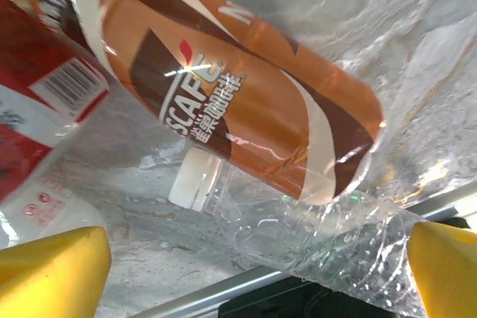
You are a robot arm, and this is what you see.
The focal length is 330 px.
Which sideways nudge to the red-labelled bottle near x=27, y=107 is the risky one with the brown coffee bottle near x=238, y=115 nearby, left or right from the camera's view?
right
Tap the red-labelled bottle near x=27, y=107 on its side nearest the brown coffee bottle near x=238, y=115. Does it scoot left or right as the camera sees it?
left
